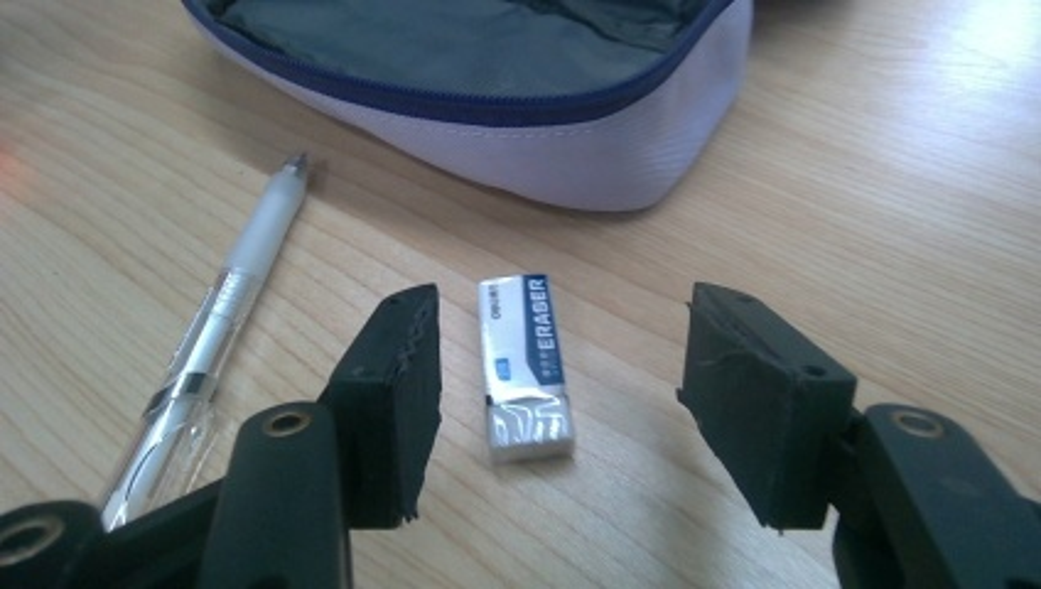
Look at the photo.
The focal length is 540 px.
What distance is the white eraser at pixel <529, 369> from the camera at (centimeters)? 11.7 centimeters
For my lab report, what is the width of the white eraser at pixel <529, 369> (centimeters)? 1.7 centimeters
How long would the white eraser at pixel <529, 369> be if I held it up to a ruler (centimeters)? 4.4 centimeters
